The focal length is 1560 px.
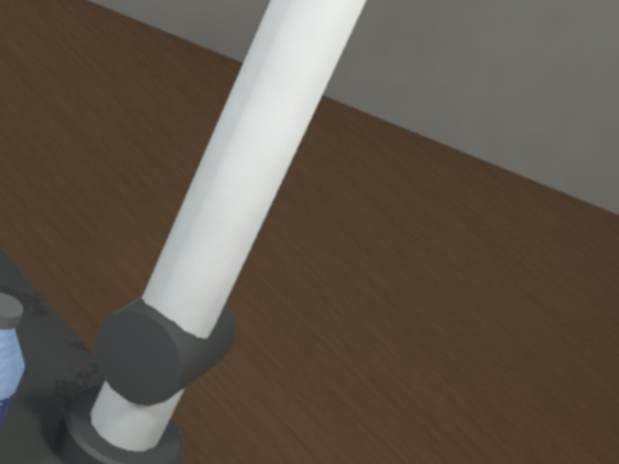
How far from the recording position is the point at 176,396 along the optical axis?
4.490ft

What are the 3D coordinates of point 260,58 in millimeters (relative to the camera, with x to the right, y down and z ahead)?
(-38, -134, 1204)

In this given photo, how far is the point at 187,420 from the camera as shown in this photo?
2.933 metres

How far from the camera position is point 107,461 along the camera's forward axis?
1362mm

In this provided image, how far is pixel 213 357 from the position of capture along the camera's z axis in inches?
53.51

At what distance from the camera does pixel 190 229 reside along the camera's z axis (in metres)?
1.277

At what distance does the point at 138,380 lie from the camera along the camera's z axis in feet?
4.356

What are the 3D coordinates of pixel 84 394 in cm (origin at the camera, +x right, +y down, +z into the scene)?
(-20.5, 14.8, 142.1)

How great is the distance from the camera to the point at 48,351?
59.37 inches

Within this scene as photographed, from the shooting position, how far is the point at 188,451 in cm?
286.2

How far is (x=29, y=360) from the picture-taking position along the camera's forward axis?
1.485 metres

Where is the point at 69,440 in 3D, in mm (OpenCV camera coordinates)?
(-212, 184, 1376)
